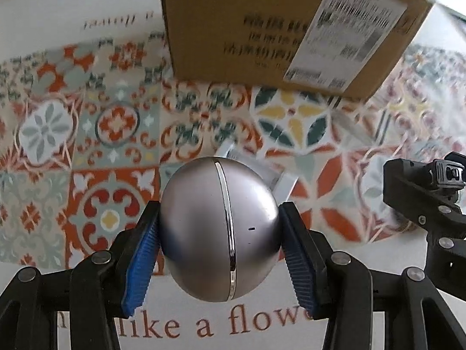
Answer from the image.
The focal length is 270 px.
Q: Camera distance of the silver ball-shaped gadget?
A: The silver ball-shaped gadget sits about 10 cm away.
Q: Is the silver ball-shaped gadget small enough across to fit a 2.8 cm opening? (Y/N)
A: N.
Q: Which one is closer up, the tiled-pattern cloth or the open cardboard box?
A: Should be the open cardboard box.
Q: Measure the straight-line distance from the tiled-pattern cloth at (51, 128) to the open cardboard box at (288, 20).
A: It comes to 27 cm.
